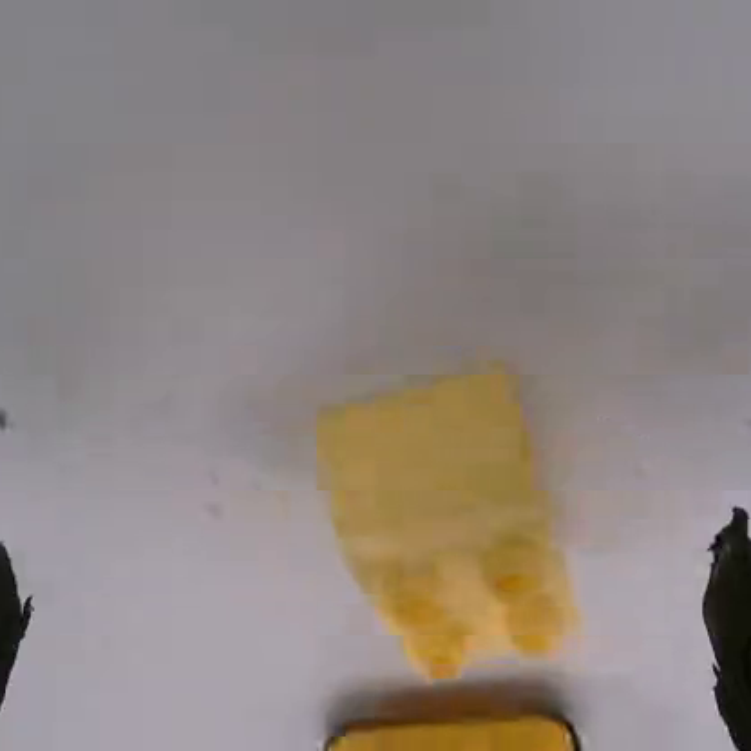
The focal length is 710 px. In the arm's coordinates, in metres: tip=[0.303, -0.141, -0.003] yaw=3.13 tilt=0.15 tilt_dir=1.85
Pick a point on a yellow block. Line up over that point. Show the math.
Yellow block: at (446, 509)
Where the gripper would land: (359, 480)
Offset right in the picture ≈ 0.013 m
Offset up in the picture ≈ -0.002 m
Picture right, in the arm's axes = (cos(yaw), sin(yaw)) = (cos(3.13), sin(3.13)) = (-1.000, 0.012)
Picture up, in the arm's axes = (-sin(yaw), cos(yaw)) = (-0.012, -1.000)
Move = offset right × picture right + offset up × picture up = 0.013 × (-1.000, 0.012) + (-0.002) × (-0.012, -1.000) = (-0.013, 0.002) m
Target = tip + move = (0.303, -0.141) + (-0.013, 0.002) = (0.290, -0.139) m
Length of the move = √((-0.013)² + 0.002²) = 0.013 m
Already lined up (within 0.02 m)? 0.013 < 0.02, so yes
